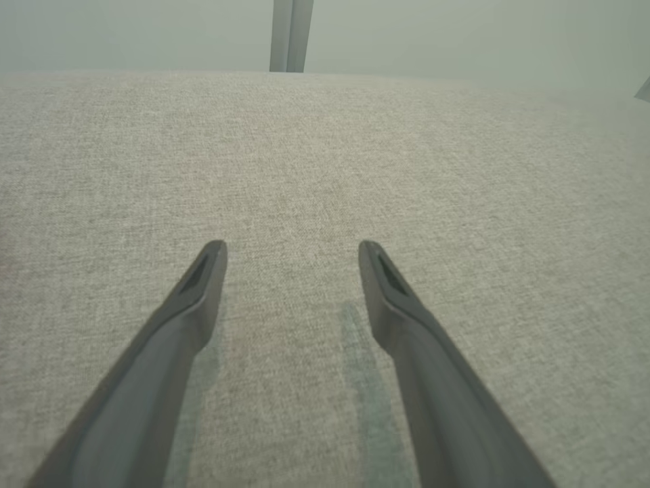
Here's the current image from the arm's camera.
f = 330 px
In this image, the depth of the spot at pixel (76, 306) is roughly 0.100 meters.
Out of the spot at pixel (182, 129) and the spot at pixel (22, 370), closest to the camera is the spot at pixel (22, 370).
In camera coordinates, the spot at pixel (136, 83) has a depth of 0.226 meters.
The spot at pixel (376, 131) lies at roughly 0.222 meters from the camera.
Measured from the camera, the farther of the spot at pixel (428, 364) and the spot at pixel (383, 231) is the spot at pixel (383, 231).
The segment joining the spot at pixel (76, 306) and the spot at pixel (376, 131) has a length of 0.193 meters.
